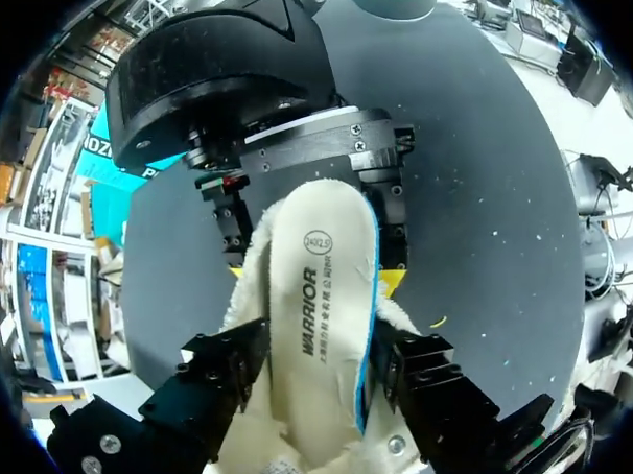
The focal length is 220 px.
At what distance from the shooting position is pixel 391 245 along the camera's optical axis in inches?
4.20

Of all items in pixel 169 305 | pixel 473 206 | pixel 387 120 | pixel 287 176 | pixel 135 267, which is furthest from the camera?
pixel 135 267

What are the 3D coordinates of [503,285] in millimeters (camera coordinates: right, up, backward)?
(134, -33, -112)

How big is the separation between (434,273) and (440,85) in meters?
0.18

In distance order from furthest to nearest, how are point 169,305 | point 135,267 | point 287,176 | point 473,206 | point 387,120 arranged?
point 135,267 → point 169,305 → point 287,176 → point 473,206 → point 387,120

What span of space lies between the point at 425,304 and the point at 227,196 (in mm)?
149

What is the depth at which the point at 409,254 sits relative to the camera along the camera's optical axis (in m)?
0.14

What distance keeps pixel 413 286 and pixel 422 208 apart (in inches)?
2.16

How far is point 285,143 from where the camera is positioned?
0.313 ft

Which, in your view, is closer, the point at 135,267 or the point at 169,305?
the point at 169,305

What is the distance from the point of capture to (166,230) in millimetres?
234

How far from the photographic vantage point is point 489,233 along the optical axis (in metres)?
0.12

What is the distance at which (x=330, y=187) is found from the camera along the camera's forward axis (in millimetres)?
102

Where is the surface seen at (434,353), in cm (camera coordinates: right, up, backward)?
(4.4, -4.3, -6.6)

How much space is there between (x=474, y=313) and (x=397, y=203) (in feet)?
0.33

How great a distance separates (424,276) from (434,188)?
0.06m

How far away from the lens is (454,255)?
5.11 inches

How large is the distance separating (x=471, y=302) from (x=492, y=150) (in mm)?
122

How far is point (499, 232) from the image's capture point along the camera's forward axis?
12.0 cm

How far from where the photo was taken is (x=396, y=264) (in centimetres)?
10.8

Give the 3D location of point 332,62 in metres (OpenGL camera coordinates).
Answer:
(0.018, 0.201, -0.194)

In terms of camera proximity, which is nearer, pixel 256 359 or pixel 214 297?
pixel 256 359

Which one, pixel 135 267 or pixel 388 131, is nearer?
pixel 388 131
